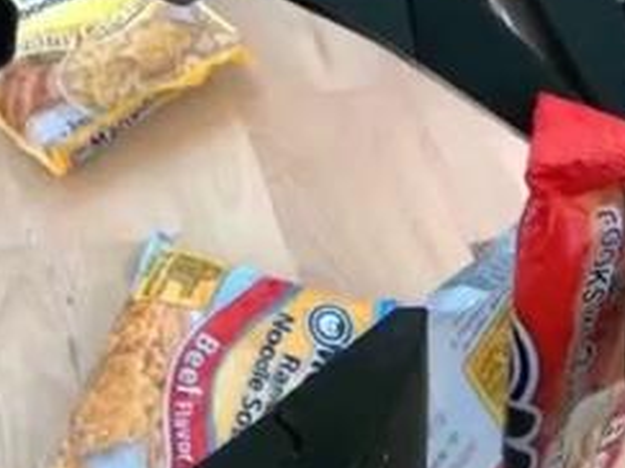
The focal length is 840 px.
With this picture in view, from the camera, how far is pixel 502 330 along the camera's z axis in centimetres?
12.2

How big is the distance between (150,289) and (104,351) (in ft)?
0.104

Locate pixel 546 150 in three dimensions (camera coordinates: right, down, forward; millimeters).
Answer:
(28, -10, 95)

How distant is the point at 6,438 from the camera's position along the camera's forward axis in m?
0.368

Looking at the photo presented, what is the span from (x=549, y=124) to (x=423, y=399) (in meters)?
0.035

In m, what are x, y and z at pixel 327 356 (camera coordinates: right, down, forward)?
(0.008, 0.052, 0.364)

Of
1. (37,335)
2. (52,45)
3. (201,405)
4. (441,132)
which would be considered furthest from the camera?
(441,132)

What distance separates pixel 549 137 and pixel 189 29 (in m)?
0.393

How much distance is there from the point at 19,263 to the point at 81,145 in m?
0.064

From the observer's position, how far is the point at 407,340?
0.093 meters

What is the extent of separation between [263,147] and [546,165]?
1.241 ft

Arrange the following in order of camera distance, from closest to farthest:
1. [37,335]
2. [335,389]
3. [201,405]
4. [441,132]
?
[335,389] → [201,405] → [37,335] → [441,132]

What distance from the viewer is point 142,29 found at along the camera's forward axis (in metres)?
0.456

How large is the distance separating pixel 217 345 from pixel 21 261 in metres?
0.117

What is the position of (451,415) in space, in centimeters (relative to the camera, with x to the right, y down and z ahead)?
(2.1, 2.7, 12.4)

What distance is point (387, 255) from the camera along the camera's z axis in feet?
1.429

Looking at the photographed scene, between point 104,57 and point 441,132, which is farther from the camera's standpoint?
point 441,132

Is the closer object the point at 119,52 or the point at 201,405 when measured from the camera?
the point at 201,405

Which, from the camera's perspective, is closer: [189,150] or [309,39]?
[189,150]

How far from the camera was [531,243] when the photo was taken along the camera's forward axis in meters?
0.097

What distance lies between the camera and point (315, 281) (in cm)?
42.4

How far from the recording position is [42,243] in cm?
42.0

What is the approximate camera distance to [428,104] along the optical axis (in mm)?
501
